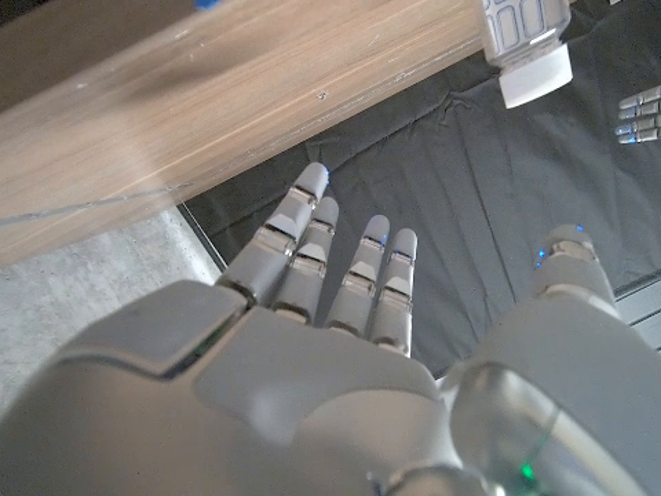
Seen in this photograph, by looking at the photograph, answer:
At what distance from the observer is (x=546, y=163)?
84.4 cm

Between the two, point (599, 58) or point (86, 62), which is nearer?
point (86, 62)

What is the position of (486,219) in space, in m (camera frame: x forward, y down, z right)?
(0.891, -0.080, 0.481)

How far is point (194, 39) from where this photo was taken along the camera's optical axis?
0.142m

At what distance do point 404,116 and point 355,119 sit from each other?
13.2 cm

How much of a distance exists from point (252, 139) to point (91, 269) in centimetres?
39.9

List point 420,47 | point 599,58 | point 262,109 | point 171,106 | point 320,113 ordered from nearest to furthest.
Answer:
point 171,106
point 262,109
point 420,47
point 320,113
point 599,58

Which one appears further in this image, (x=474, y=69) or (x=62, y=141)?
(x=474, y=69)

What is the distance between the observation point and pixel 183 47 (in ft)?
0.474

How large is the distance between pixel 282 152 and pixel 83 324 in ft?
1.813

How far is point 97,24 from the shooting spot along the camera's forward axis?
12.7 cm

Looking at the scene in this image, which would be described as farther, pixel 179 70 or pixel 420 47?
pixel 420 47

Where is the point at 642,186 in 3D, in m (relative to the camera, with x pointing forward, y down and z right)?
(0.850, -0.176, 0.965)

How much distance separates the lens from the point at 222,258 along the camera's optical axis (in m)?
0.949

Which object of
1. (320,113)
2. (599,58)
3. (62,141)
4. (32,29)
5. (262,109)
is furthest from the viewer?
(599,58)

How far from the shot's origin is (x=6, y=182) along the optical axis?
19.8 cm

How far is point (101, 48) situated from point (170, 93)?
5.5cm

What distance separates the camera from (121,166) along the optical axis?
27.6 centimetres

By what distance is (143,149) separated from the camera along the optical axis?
0.261 m

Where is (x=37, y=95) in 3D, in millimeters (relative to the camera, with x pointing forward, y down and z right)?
(134, -54, -112)

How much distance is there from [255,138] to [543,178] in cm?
84.2

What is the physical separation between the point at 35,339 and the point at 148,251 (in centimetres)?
32.1

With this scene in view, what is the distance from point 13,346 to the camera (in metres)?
0.446
